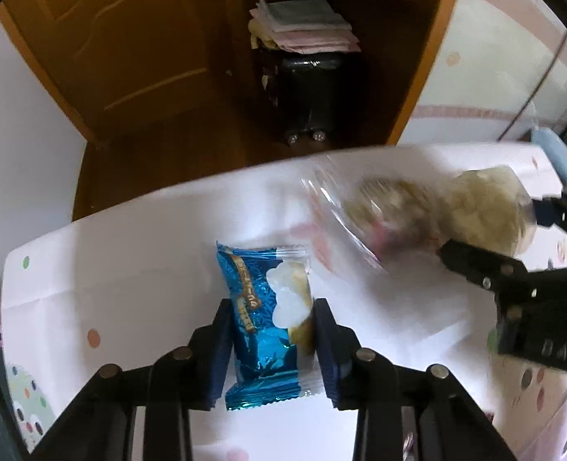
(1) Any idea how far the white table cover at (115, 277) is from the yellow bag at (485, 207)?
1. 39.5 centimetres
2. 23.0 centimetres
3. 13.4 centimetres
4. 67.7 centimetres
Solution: 2
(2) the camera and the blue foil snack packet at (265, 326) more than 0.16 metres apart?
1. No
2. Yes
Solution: 1
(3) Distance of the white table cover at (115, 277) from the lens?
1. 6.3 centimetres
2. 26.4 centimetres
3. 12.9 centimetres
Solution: 3
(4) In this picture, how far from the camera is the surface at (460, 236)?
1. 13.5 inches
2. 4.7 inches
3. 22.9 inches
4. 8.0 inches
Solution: 2
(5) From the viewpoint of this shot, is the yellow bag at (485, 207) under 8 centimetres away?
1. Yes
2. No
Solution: 2
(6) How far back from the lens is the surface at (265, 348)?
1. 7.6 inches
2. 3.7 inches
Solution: 2
